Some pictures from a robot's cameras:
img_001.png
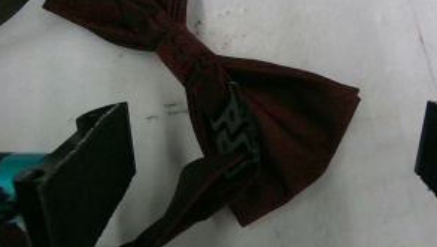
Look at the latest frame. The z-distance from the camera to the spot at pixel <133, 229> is 11.6 cm.
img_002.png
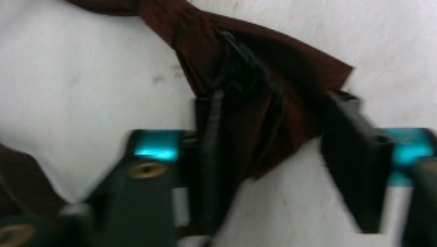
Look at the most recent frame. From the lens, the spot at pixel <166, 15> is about 9.6 cm away.
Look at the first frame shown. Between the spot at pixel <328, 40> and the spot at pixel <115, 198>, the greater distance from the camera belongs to the spot at pixel <328, 40>.
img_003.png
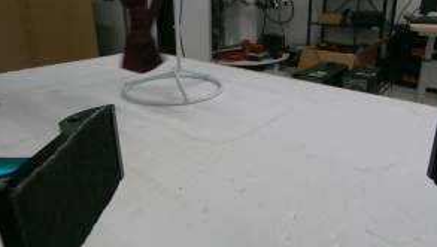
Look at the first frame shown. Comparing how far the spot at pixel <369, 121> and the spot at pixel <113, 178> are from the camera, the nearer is the spot at pixel <113, 178>.
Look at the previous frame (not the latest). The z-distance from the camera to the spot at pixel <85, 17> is 11.8 cm.
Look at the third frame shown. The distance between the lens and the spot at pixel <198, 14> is 240.1 cm.
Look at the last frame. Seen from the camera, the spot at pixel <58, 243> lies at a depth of 6.9 cm.
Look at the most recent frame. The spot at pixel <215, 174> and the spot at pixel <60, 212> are 18.6 cm apart.
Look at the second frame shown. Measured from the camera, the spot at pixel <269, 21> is 11.5 cm away.
